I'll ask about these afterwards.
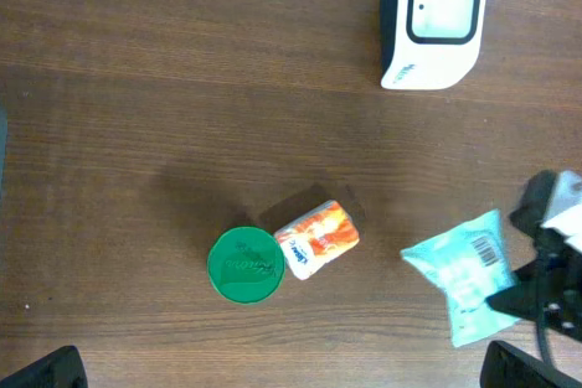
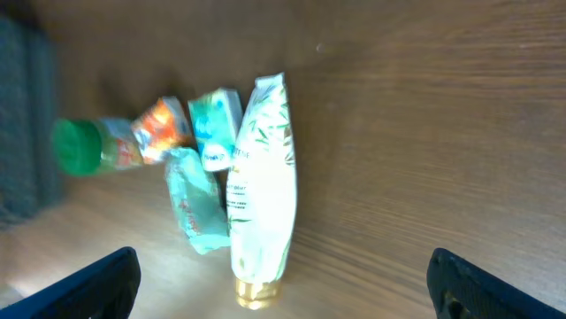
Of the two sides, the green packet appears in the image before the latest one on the right.
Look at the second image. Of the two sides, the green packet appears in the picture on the left.
